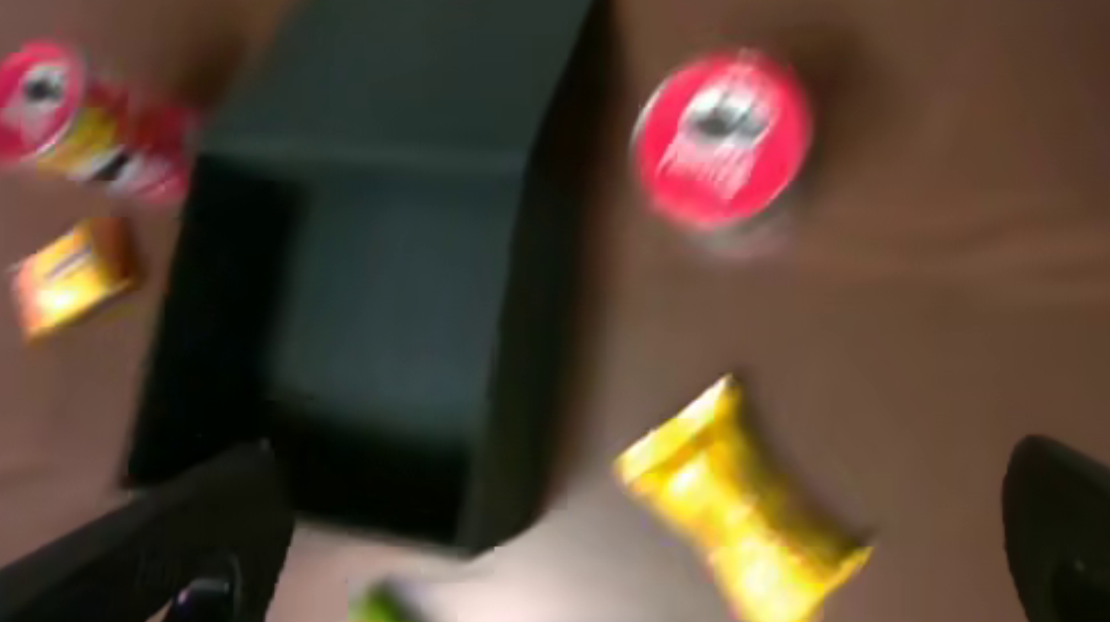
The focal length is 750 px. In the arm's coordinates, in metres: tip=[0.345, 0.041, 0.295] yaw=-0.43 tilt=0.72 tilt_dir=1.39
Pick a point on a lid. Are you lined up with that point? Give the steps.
Lid: pixel (724, 126)
Spot straight below the gripper: (763, 443)
Offset right in the image ≈ -0.006 m
Offset up in the image ≈ 0.130 m
Image right, in the arm's axes = (cos(yaw), sin(yaw)) = (cos(-0.43), sin(-0.43)) = (0.909, -0.417)
Image up, in the arm's axes = (-sin(yaw), cos(yaw)) = (0.417, 0.909)
Move = offset right · image right + offset up · image up = -0.006 · (0.909, -0.417) + 0.130 · (0.417, 0.909) = (0.049, 0.121) m
Target = tip + move = (0.345, 0.041) + (0.049, 0.121) = (0.394, 0.162) m
Distance to move = √(0.049² + 0.121²) = 0.131 m
Lined up (within 0.02 m)? 0.131 ≥ 0.02, so no
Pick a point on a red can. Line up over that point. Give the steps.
Red can: pixel (69, 124)
Spot straight below the gripper: (763, 443)
Offset right in the image ≈ -0.364 m
Offset up in the image ≈ 0.166 m
Image right, in the arm's axes = (cos(yaw), sin(yaw)) = (cos(-0.43), sin(-0.43)) = (0.909, -0.417)
Image up, in the arm's axes = (-sin(yaw), cos(yaw)) = (0.417, 0.909)
Move = offset right · image right + offset up · image up = -0.364 · (0.909, -0.417) + 0.166 · (0.417, 0.909) = (-0.262, 0.303) m
Target = tip + move = (0.345, 0.041) + (-0.262, 0.303) = (0.083, 0.344) m
Distance to move = √((-0.262)² + 0.303²) = 0.401 m
Lined up before moving (within 0.02 m)? 0.401 ≥ 0.02, so no
